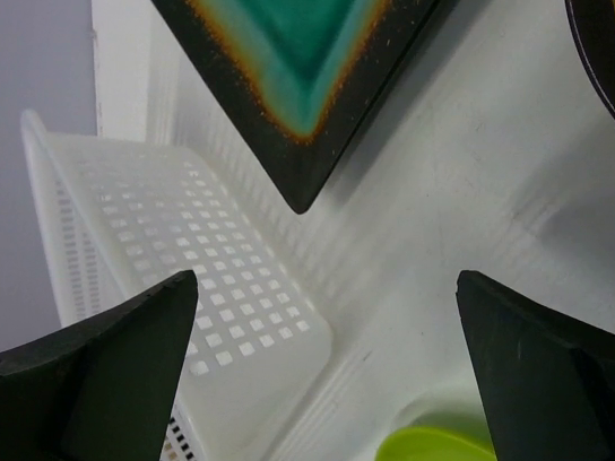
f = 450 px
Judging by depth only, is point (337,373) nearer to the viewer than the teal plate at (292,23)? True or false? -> false
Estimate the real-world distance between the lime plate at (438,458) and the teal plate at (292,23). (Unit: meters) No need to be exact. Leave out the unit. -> 0.23
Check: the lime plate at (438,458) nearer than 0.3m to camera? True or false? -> true
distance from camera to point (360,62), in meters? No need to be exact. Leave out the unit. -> 0.18
